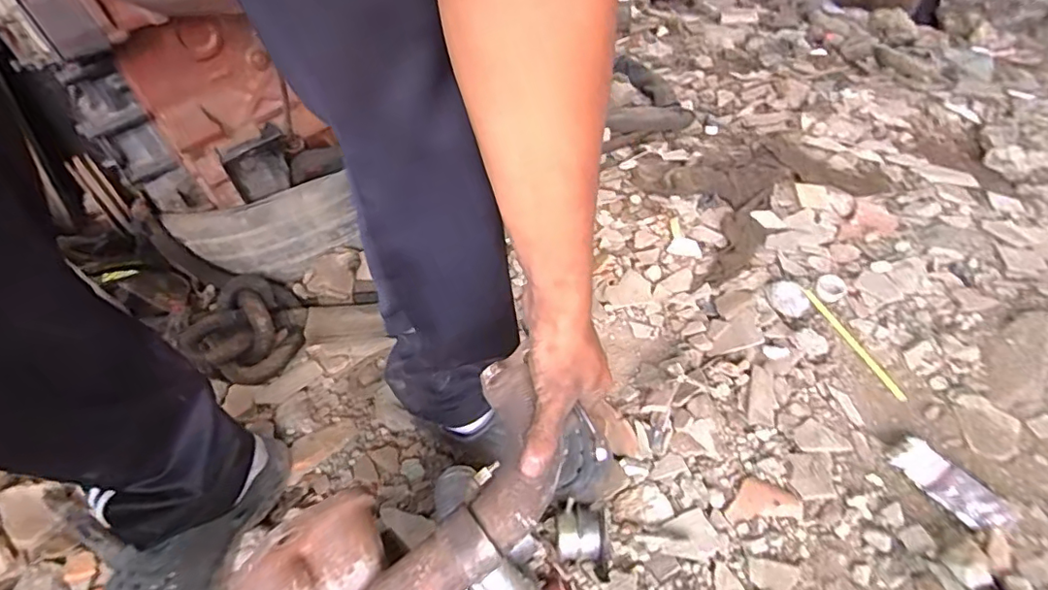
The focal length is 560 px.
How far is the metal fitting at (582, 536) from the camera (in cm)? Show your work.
Opposite edges: (599, 509), (599, 580)
Physical span ≈ 7.5 cm
Span in the image = 580 − 509 = 71 px
Distance from the camera = focal length × physical span / span in the image = 560 × 7.5 / 71 = 59.2 cm
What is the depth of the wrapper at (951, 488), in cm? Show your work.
Opposite edges: (898, 443), (1005, 526)
Physical span ≈ 15.2 cm
Span in the image = √((1005 − 898)² + (526 − 443)²) = 135 px
Distance from the camera = focal length × physical span / span in the image = 560 × 15.2 / 135 = 63.1 cm
